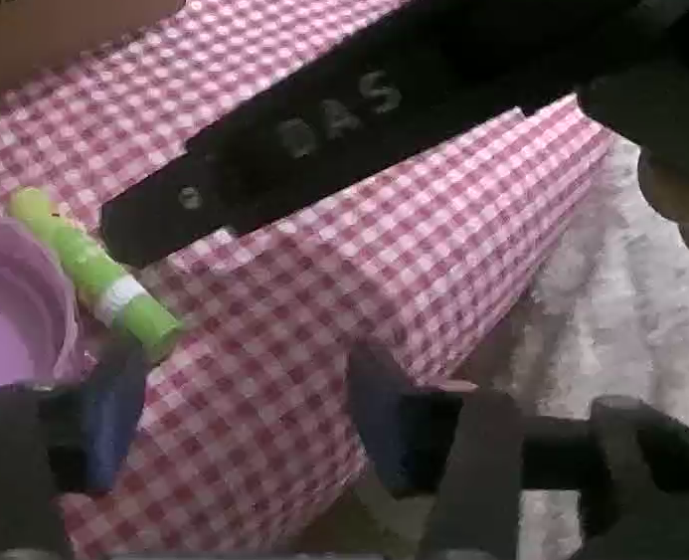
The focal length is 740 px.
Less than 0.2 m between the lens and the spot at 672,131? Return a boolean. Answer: true
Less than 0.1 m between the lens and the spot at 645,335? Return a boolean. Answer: false
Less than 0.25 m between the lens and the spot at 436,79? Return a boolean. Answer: true
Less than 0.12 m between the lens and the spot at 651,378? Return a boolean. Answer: false
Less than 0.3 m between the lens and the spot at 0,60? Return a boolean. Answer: true
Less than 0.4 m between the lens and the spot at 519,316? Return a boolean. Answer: true
